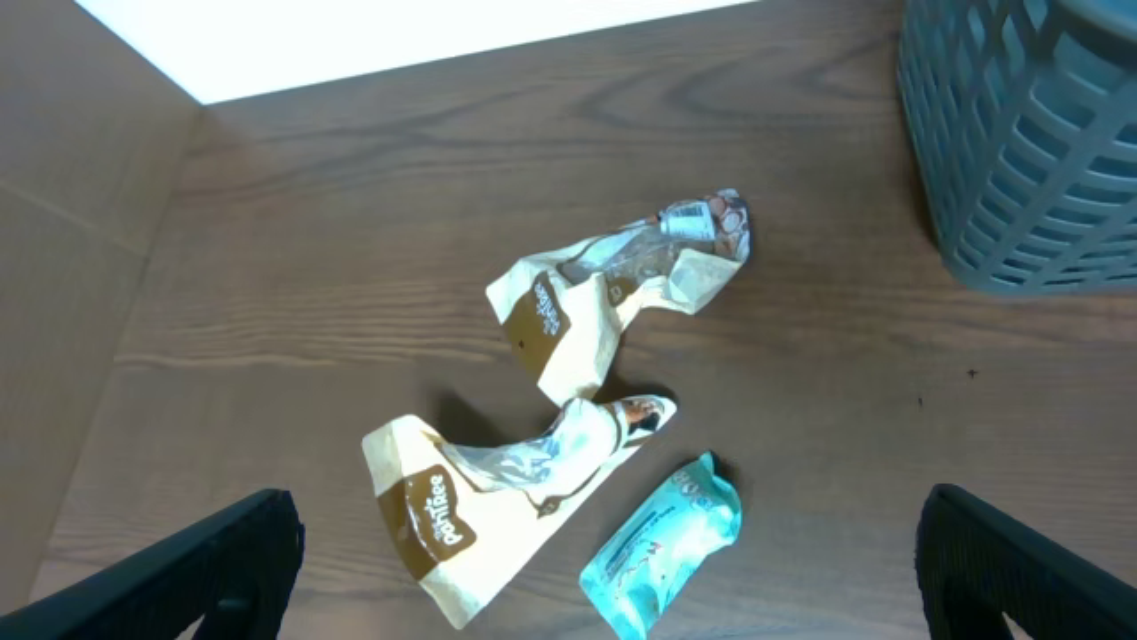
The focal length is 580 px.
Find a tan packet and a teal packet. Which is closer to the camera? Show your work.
Tan packet: at (571, 296), depth ≈ 42.2 cm
Teal packet: at (684, 523), depth ≈ 35.4 cm
Comparison: 35.4 < 42.2
Closer to the camera: teal packet
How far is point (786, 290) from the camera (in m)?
0.44
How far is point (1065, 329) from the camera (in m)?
0.38
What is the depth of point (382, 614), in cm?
43.8
